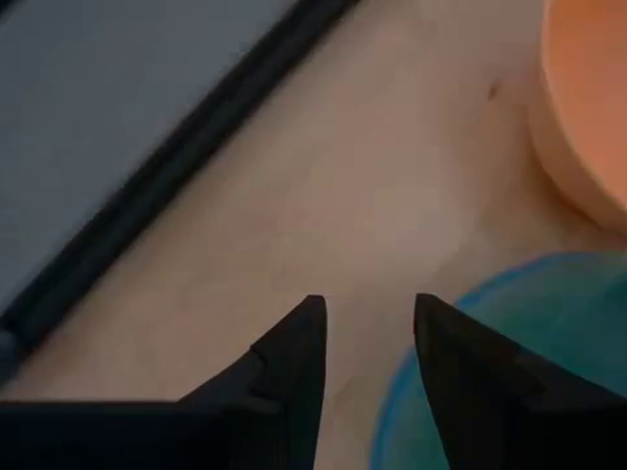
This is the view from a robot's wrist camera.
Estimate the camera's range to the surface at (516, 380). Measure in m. It's about 0.061 meters away.
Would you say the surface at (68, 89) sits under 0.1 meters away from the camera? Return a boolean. false
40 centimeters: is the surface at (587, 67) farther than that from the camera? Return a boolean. false
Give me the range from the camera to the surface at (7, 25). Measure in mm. The camera is 242 millimeters from the surface at (7, 25).
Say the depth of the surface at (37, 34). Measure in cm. Looks like 24.0 centimeters.
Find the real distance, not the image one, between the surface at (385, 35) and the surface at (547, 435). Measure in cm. Straight line: 22.1 centimeters.
